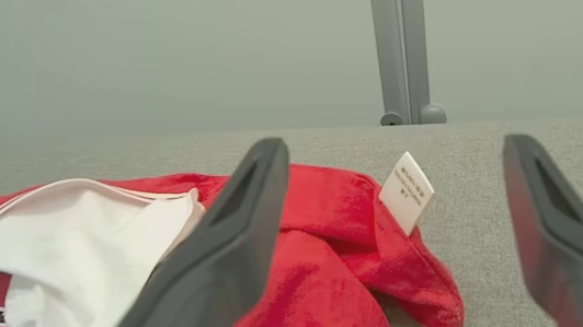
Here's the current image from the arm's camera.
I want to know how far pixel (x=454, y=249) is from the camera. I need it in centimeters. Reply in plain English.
The distance from the camera to pixel (x=454, y=249) comes out to 31.4 cm.
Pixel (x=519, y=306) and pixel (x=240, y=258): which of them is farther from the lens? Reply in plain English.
Depth comparison of pixel (x=519, y=306) and pixel (x=240, y=258): the farther is pixel (x=519, y=306).
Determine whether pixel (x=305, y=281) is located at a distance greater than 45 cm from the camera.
nope
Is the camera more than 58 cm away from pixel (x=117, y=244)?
nope
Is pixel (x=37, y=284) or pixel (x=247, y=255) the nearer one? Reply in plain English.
Measured from the camera, the closer of pixel (x=37, y=284) and pixel (x=247, y=255) is pixel (x=247, y=255).
